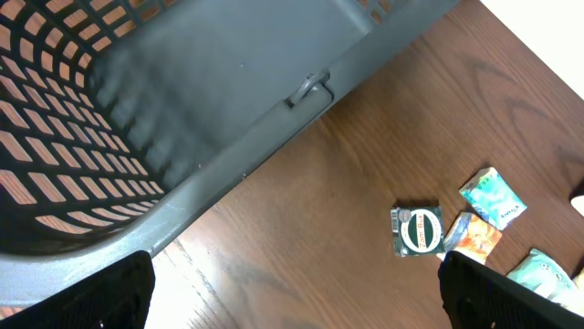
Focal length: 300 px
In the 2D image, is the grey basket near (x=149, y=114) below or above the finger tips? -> Above.
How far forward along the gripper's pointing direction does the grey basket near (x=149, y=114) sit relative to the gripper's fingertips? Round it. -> 29 cm.
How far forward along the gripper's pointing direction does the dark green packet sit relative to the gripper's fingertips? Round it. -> 25 cm.
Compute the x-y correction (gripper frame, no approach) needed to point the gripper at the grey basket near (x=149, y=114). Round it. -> 18 cm left / 4 cm down.
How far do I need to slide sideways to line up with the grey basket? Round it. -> 18 cm left.
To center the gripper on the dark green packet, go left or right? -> Right.
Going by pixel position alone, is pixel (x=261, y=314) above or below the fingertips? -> Below.
